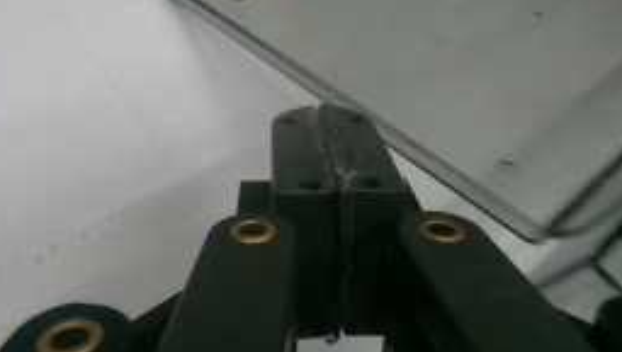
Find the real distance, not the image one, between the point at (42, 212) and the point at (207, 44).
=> 0.065 m
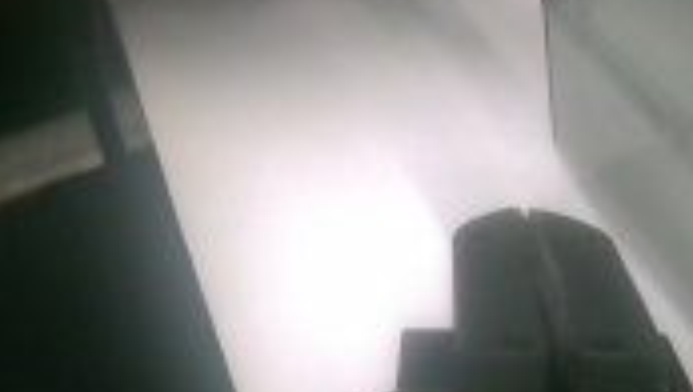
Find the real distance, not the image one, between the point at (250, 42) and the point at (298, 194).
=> 0.063 m
